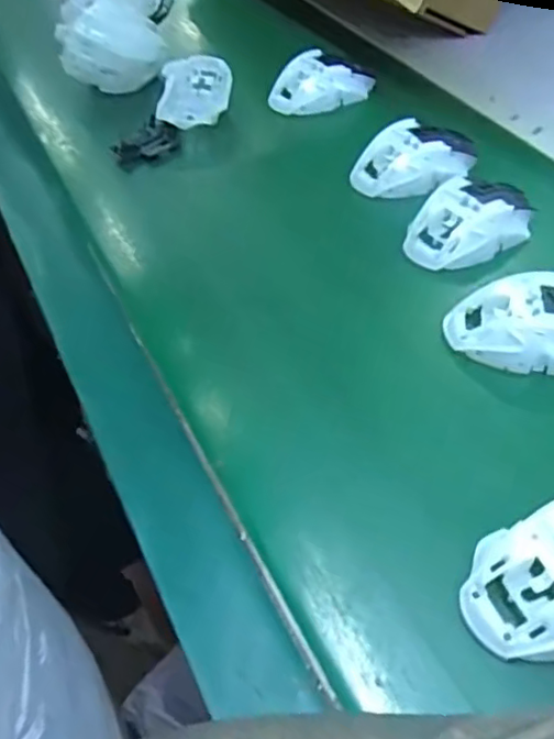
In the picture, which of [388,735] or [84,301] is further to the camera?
[84,301]

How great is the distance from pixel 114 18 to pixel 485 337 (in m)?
0.529

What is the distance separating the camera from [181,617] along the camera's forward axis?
0.348 meters

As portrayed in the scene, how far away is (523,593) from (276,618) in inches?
4.85

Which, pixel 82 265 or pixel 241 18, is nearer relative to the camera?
pixel 82 265

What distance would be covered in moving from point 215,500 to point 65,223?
0.302 m

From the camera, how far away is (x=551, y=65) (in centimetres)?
71.6

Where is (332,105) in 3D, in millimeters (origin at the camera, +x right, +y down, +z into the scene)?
(56, -268, 673)

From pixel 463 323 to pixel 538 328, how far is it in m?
0.049

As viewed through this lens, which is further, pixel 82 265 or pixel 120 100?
pixel 120 100

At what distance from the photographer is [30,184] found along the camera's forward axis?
0.614 m

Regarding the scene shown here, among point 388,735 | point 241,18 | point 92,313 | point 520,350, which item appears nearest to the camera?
point 388,735

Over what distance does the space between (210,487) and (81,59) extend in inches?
20.05

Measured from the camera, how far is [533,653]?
12.58 inches

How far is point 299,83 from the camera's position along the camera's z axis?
67.2 centimetres

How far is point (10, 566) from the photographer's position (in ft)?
1.669

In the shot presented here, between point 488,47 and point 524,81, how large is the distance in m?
0.091

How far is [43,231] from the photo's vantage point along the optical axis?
0.557 meters

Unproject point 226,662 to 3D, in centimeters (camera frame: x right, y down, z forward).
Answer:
(-2.4, 14.1, 32.9)

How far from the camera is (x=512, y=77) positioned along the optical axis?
69.9 centimetres

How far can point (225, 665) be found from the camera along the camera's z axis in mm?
327

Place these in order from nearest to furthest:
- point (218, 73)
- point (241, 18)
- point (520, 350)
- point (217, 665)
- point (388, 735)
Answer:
point (388, 735) < point (217, 665) < point (520, 350) < point (218, 73) < point (241, 18)

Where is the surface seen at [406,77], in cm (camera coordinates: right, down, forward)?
(13.7, -30.9, 70.3)
